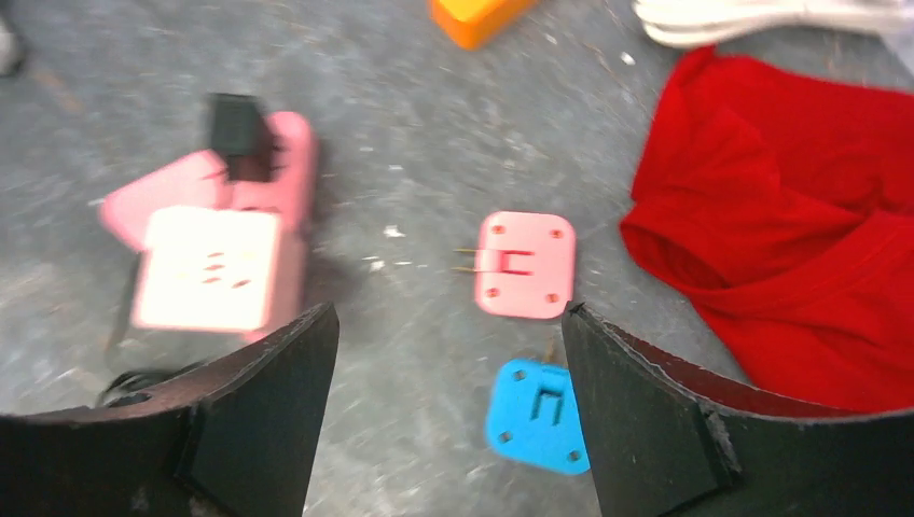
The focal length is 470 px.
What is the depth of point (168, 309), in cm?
21.9
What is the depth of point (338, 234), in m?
0.319
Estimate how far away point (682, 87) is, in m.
0.304
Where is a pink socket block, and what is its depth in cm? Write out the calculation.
Position in the image: (525, 253)
Edges: (521, 316), (528, 213)
Size in the image = √((528 - 521)² + (316 - 213)²) = 103 px
Real size ≈ 6.4 cm
Distance = focal length · real size / size in the image = 470 · 6.4 / 103 = 29.2 cm
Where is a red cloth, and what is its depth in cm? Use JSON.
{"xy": [770, 221], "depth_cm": 24.1}
